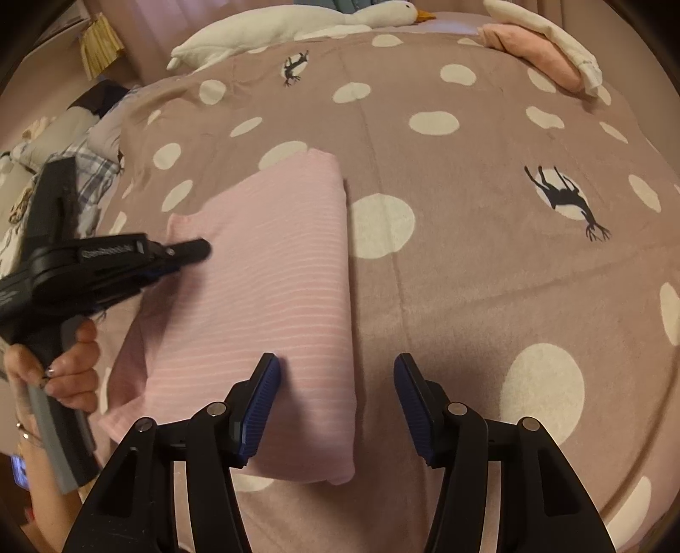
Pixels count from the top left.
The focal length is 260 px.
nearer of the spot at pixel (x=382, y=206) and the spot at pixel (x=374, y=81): the spot at pixel (x=382, y=206)
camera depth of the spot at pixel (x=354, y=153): 10.3 inches
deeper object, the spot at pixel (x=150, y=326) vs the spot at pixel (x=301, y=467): the spot at pixel (x=150, y=326)
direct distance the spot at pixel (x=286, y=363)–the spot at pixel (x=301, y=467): 2.2 inches
